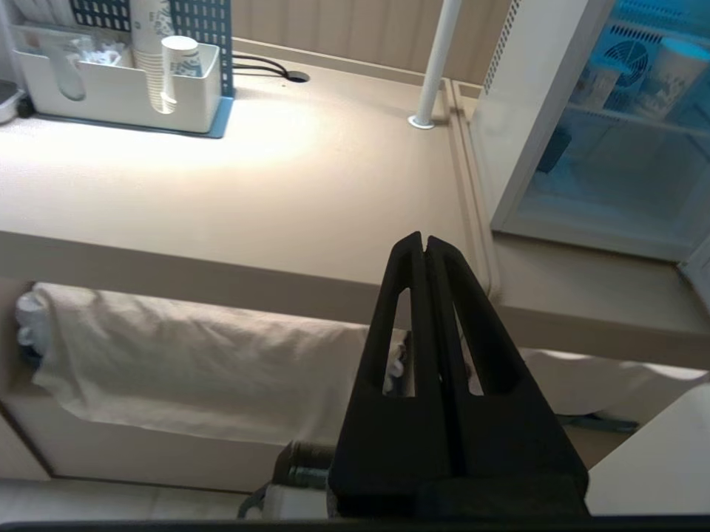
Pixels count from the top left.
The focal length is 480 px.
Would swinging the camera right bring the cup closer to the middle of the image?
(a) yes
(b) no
(a) yes

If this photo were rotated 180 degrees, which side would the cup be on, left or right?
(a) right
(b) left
(b) left

